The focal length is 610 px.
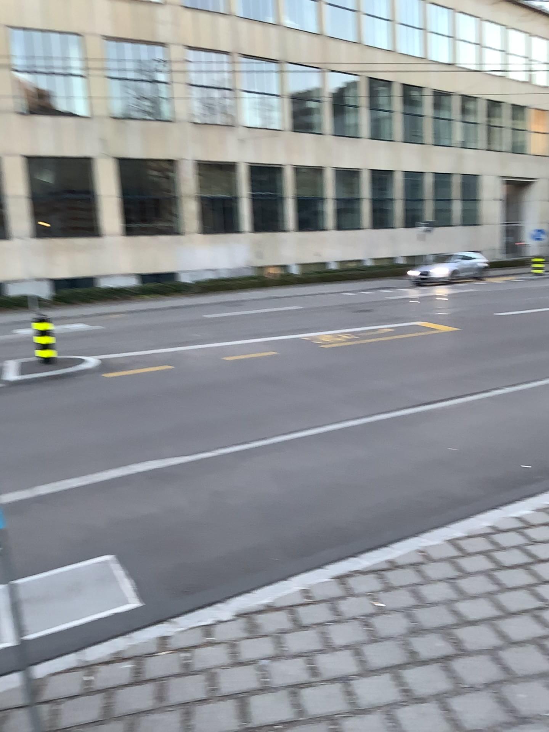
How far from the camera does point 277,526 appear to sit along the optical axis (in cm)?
377

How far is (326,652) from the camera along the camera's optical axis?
2.49 m

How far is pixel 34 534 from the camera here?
154 inches

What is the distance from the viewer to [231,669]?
243cm

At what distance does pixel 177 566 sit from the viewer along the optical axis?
11.0 feet

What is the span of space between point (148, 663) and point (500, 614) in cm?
151

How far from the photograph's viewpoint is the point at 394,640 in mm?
2525

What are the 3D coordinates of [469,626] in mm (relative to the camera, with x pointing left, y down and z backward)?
(-827, 1134, -2566)

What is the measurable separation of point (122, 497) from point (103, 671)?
2045 mm

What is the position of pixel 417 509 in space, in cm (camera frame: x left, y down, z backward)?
(-91, 96, -385)

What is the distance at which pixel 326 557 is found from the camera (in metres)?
3.30

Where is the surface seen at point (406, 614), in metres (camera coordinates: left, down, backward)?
(-0.59, 1.14, -2.70)

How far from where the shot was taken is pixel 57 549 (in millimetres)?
3680

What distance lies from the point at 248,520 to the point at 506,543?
1.54 m

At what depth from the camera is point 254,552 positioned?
3.44 m
